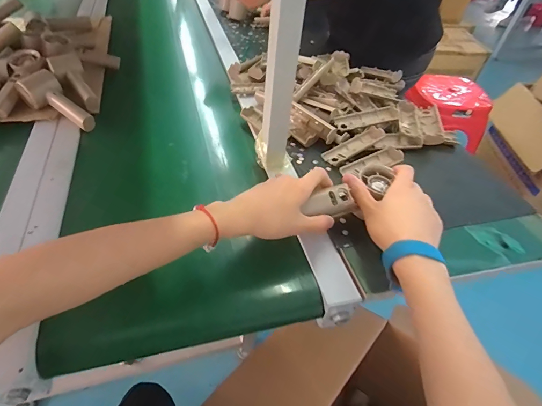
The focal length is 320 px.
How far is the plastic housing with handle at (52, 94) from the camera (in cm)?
59.8
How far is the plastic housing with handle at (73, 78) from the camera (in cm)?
63.6
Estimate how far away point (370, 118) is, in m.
0.56
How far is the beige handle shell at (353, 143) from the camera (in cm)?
52.0
